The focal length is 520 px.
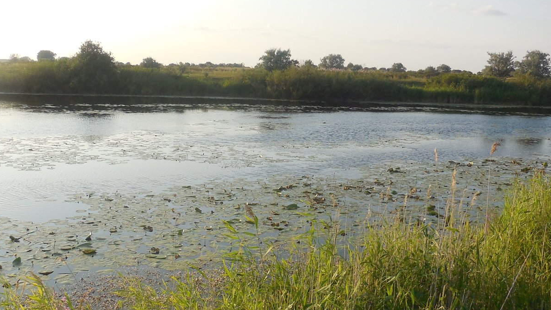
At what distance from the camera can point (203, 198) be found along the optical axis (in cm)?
931

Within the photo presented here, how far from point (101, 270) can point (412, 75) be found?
6270 centimetres

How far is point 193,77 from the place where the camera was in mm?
50041

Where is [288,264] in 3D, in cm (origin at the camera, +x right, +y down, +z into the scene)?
(12, 103, 481)

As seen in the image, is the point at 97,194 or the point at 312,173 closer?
the point at 97,194

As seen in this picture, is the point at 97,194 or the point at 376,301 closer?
the point at 376,301

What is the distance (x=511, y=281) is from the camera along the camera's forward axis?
446cm

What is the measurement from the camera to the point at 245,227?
7.41 m

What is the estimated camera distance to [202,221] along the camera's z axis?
776 centimetres

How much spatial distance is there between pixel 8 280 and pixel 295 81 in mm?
42356

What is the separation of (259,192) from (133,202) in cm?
233

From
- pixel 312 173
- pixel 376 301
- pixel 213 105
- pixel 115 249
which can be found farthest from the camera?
pixel 213 105

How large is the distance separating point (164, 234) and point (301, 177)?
196 inches

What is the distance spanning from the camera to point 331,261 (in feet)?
14.2

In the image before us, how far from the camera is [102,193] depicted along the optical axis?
31.6ft

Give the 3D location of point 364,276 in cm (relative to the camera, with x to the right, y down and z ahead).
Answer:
(72, 99, 417)

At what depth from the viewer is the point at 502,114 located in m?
36.2

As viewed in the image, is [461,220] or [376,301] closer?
[376,301]

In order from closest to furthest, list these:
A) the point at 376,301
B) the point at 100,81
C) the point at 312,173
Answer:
the point at 376,301
the point at 312,173
the point at 100,81

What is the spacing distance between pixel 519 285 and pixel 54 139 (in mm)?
15803

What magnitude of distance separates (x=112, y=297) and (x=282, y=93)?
1700 inches

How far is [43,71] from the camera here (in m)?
43.1

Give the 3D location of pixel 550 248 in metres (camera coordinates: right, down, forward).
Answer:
(3.02, 1.03, 5.62)
